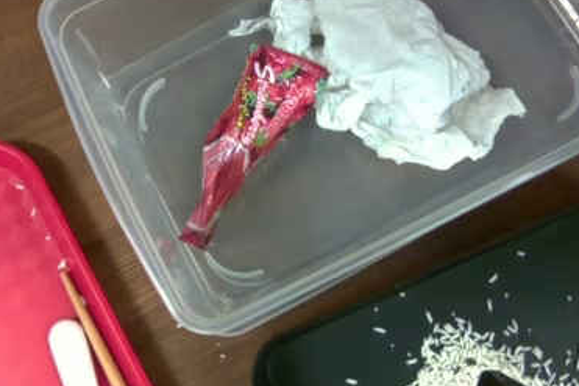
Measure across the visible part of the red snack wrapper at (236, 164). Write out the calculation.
Real span ≈ 13.4 cm
Opposite edges: (194, 246), (294, 55)
Span in pixels = sqrt((294 - 194)^2 + (246 - 55)^2) = 216 px
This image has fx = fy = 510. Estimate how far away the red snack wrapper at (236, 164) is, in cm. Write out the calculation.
Distance from the camera = focal length * real span / span in pixels = 510 * 13.4 / 216 = 31.6 cm
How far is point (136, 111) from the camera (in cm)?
33.8
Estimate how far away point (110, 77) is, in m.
0.333
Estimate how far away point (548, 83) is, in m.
0.332
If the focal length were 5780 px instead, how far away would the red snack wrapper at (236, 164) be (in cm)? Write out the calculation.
Distance from the camera = focal length * real span / span in pixels = 5780 * 13.4 / 216 = 358.6 cm
